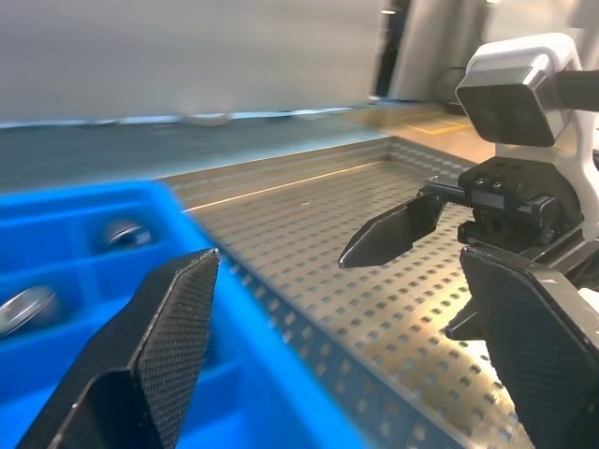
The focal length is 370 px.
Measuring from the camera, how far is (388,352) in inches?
9.31

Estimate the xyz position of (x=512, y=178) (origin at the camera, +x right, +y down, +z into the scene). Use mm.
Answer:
(105, -25, 179)

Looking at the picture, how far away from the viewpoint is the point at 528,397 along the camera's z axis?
0.250 feet

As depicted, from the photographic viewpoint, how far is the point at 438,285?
0.308 metres

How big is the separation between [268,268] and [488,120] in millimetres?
186

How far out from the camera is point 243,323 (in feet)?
0.531

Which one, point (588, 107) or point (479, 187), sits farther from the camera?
point (479, 187)

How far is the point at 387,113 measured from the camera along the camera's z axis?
34.18 inches

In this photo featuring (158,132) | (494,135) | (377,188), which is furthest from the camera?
(158,132)

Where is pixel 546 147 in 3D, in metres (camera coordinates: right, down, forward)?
(0.114, -0.038, 0.167)

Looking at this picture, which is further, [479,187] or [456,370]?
[456,370]

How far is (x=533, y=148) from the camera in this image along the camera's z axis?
0.183m

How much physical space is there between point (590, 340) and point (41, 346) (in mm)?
205

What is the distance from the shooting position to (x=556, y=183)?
175mm

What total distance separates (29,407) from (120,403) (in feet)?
0.480

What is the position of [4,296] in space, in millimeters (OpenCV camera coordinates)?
(-162, 37, 199)

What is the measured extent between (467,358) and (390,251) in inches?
3.81

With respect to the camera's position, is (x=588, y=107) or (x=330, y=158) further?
(x=330, y=158)

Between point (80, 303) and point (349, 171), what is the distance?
392mm

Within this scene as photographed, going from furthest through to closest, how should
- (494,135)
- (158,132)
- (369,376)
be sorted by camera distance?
1. (158,132)
2. (369,376)
3. (494,135)

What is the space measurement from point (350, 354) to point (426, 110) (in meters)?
0.872

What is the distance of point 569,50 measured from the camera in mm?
149

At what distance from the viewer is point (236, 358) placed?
0.550 ft
